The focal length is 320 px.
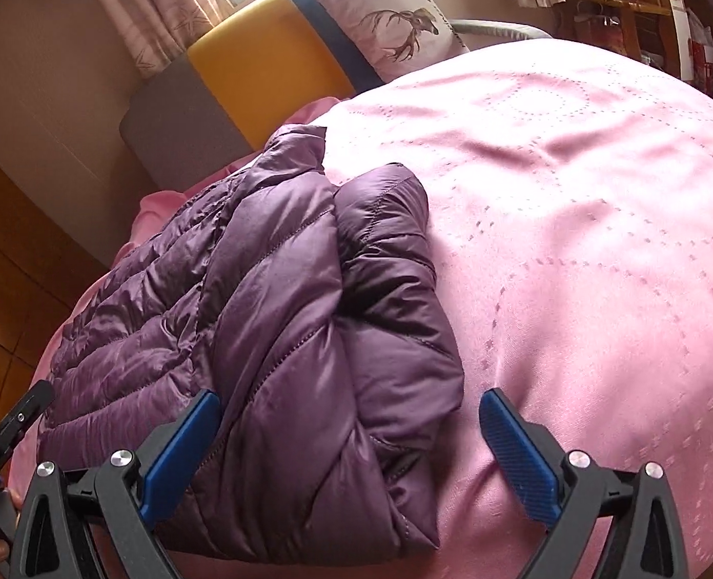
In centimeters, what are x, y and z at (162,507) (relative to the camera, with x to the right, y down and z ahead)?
(-5.2, 5.7, 5.7)

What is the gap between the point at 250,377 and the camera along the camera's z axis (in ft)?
0.360

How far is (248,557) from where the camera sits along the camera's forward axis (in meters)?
0.085

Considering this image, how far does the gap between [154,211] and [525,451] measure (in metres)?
1.122

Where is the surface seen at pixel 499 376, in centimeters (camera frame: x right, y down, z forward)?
(6.2, 3.7, 12.3)

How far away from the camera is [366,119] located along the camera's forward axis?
348 mm

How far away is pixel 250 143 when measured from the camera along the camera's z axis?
942 millimetres

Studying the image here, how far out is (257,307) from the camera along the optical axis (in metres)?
0.121

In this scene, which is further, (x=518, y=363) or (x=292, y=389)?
(x=518, y=363)

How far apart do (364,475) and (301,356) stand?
0.046 metres

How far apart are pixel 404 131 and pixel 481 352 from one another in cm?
24.5

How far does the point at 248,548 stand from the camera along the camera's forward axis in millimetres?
85

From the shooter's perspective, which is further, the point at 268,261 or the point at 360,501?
the point at 268,261

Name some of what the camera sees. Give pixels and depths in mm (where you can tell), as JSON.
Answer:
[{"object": "wooden wardrobe", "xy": [0, 229]}, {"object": "folded sleeve", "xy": [389, 270], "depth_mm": 124}]

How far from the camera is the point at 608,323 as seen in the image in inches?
4.44

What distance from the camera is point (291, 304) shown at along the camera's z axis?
0.117 metres

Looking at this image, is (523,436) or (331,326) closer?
(523,436)
